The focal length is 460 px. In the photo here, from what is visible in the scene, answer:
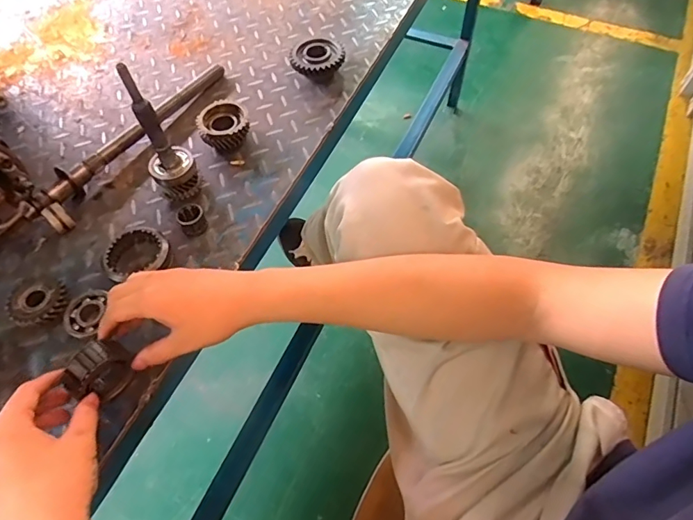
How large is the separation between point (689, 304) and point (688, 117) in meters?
1.435

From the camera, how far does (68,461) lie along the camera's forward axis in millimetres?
337

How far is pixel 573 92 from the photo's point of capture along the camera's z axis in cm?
146.6

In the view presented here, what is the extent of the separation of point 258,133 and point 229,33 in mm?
240

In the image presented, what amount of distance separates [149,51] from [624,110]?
4.562 feet

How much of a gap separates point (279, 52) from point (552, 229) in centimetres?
91.8

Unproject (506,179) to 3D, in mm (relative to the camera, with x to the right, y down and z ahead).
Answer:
(469, -236, 1356)

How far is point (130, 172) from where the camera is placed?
0.597 m

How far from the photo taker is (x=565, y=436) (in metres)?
0.463

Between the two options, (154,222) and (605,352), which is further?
(154,222)

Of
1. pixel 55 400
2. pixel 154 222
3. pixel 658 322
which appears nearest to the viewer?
pixel 658 322

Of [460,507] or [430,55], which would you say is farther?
[430,55]

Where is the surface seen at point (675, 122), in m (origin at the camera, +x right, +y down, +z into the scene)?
(1.012, -0.424, 1.418)

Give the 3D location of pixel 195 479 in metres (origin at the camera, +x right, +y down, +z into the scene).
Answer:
(-0.332, 0.482, 1.027)

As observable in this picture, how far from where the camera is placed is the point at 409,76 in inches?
63.46

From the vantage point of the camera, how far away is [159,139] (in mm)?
505

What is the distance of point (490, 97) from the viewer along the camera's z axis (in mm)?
1596

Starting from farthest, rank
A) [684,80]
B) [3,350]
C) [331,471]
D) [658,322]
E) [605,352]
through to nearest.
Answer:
[684,80], [331,471], [3,350], [605,352], [658,322]

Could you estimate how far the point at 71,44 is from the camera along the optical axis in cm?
74.0

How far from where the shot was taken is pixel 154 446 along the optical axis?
1.011 meters

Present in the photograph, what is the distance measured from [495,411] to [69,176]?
541 mm

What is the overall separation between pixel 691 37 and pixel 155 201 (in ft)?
5.734

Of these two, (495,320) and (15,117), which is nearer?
(495,320)
